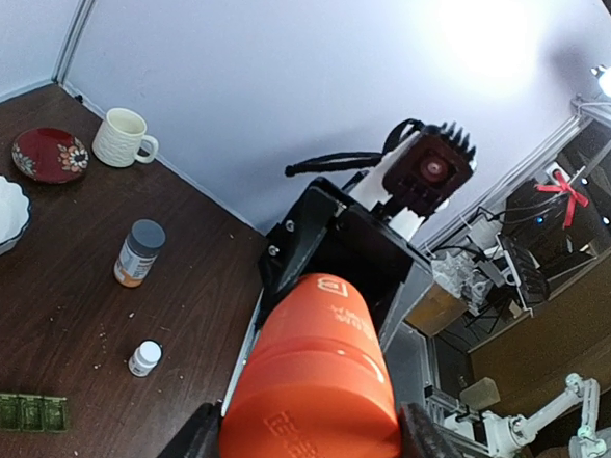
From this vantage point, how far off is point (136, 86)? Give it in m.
Roughly 0.718 metres from the viewpoint.

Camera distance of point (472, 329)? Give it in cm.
331.6 centimetres.

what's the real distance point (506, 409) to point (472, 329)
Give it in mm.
Estimated: 1203 millimetres.

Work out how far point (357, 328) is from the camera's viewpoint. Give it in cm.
That's 11.5 centimetres.

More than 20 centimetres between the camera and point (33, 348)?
yes

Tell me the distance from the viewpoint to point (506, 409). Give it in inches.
Point (506, 409) sits about 85.8 inches away.

